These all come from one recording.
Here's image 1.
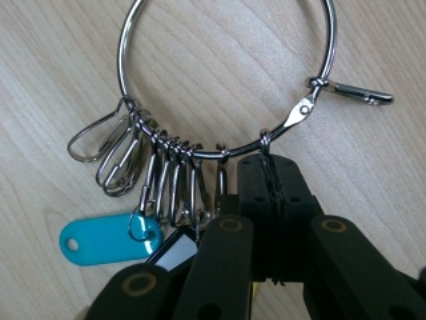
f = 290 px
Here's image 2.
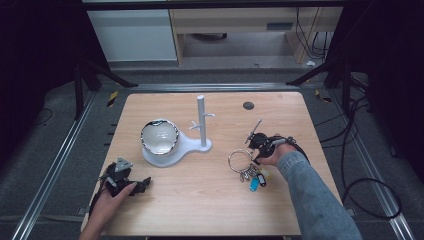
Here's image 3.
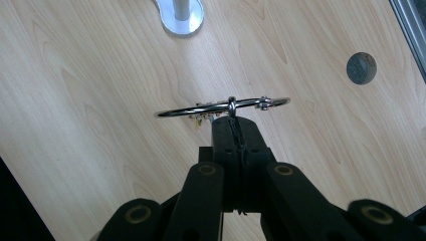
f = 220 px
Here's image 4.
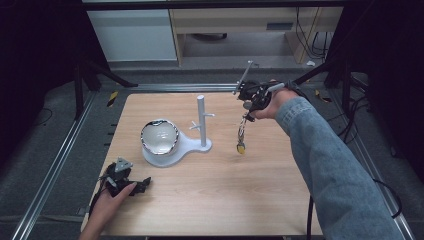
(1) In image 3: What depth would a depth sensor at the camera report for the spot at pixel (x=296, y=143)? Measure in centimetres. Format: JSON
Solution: {"result_cm": 32.9}
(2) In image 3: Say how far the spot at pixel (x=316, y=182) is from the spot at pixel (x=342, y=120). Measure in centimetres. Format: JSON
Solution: {"result_cm": 10.4}
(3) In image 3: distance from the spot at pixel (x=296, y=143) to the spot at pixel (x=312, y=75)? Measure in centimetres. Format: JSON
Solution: {"result_cm": 10.4}
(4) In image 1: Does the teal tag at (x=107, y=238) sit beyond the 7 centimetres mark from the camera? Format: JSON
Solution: {"result": true}
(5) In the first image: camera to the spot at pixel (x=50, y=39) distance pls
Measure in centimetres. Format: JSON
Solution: {"result_cm": 12.9}
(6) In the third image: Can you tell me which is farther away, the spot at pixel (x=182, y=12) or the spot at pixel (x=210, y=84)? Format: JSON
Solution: {"result": "spot at pixel (x=210, y=84)"}
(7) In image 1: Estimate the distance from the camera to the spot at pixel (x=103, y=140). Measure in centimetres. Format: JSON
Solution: {"result_cm": 13.1}
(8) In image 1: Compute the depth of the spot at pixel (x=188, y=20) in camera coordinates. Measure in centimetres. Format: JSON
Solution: {"result_cm": 12.3}
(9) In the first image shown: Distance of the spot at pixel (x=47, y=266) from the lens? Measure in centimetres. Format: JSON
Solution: {"result_cm": 13.9}
